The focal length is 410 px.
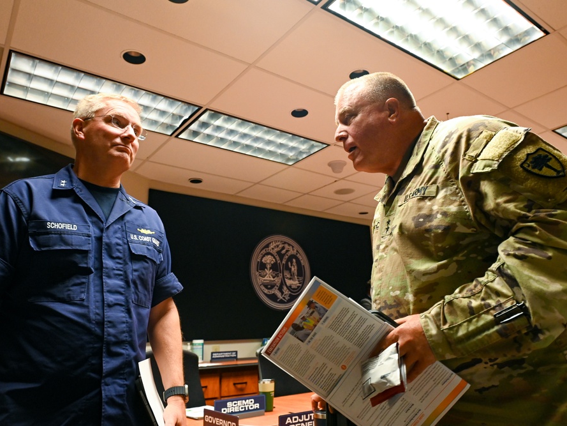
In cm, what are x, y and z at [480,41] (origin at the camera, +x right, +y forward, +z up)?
(137, 292, 119)

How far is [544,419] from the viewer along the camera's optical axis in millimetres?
944

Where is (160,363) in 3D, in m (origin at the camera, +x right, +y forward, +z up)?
(-0.42, 1.41, -0.51)

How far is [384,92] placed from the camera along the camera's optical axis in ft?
4.59

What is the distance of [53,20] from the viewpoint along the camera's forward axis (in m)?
2.50

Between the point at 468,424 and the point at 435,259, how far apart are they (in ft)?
1.32

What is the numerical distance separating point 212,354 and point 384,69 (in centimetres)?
361

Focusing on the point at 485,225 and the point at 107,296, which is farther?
the point at 107,296

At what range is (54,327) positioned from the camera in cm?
110

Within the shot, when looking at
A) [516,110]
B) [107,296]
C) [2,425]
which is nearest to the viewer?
[2,425]

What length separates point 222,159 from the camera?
4.59 meters

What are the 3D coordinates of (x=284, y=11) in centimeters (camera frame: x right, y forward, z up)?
(1, 251, 122)

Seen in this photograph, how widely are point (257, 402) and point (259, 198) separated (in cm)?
417

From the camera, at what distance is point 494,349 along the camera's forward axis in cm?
92

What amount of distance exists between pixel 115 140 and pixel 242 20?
4.95ft

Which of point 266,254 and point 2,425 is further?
point 266,254

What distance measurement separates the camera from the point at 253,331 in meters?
5.60

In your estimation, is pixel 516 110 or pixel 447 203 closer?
pixel 447 203

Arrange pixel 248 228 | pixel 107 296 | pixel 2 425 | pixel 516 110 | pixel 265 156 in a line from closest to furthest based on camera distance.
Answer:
pixel 2 425
pixel 107 296
pixel 516 110
pixel 265 156
pixel 248 228

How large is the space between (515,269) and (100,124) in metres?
1.35

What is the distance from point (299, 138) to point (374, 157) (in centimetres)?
296

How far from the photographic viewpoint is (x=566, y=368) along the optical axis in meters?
0.94

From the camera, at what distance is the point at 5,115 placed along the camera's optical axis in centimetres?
355
